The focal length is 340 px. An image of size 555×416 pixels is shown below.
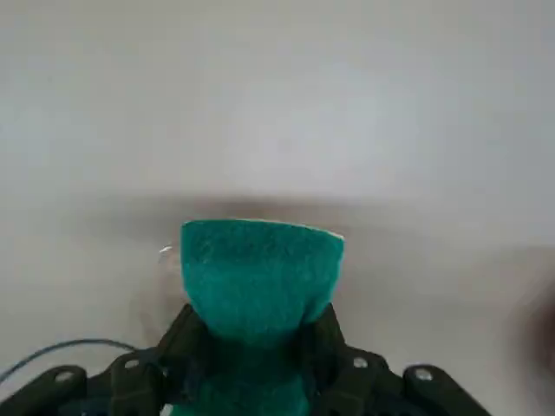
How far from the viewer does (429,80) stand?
196 millimetres

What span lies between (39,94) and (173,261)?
12.9 cm

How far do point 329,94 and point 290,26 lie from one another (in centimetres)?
4.5

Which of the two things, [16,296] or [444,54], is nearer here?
[444,54]

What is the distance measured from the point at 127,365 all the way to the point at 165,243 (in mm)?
118

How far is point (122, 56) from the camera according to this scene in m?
0.198

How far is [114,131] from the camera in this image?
203 mm

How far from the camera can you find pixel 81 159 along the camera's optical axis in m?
0.205

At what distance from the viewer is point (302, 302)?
123 mm

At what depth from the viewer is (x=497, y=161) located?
20.0cm

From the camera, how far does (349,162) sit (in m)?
0.202

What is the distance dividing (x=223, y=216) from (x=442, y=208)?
0.440 feet

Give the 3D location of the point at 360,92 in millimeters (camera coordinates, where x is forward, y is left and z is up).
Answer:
(197, -47, 70)

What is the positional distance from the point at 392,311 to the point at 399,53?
15.7 centimetres

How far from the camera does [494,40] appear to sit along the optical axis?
0.632 ft

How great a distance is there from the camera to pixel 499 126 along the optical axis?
0.648 feet

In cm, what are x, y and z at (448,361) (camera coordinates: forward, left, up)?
(21.4, -10.8, -9.7)

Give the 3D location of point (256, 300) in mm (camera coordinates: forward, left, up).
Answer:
(121, 9, -32)

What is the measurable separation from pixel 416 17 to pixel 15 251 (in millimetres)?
285
